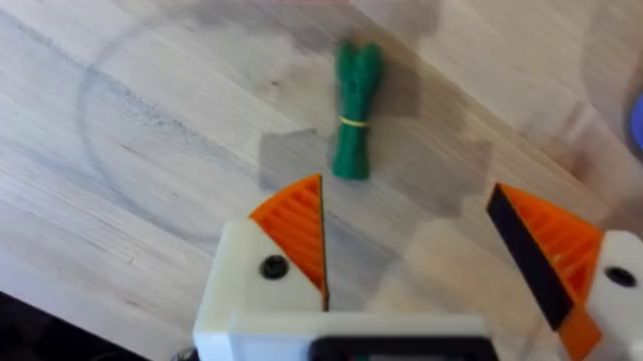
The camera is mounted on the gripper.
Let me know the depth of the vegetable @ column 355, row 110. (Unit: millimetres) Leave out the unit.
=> 257
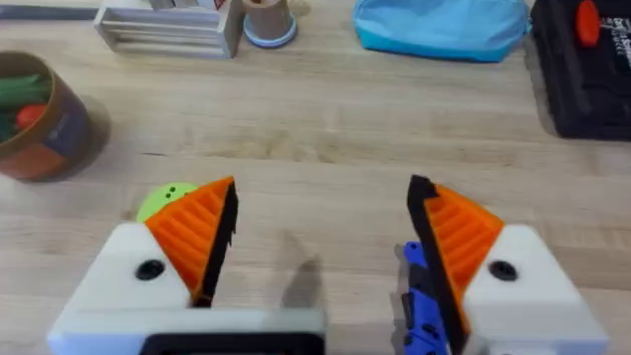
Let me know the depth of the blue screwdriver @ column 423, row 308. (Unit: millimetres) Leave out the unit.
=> 369
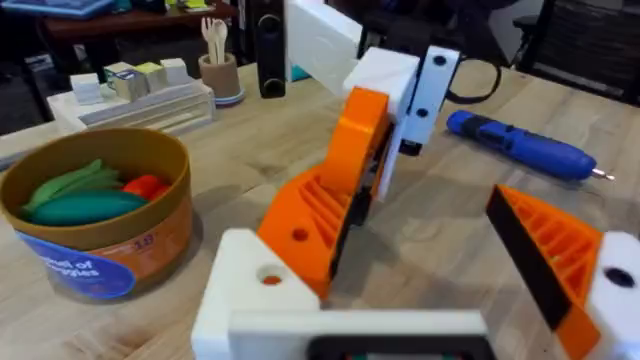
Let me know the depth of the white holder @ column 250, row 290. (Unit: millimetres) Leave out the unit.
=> 100
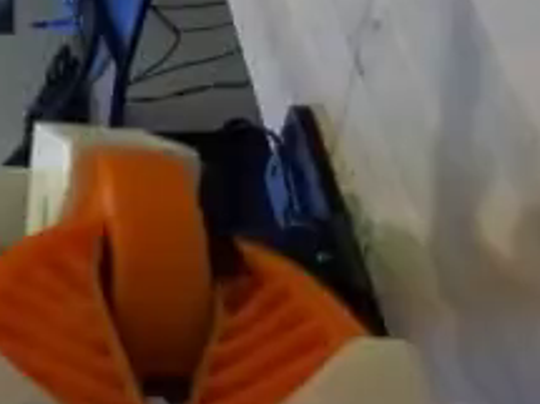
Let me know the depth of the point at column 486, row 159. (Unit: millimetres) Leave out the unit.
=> 351
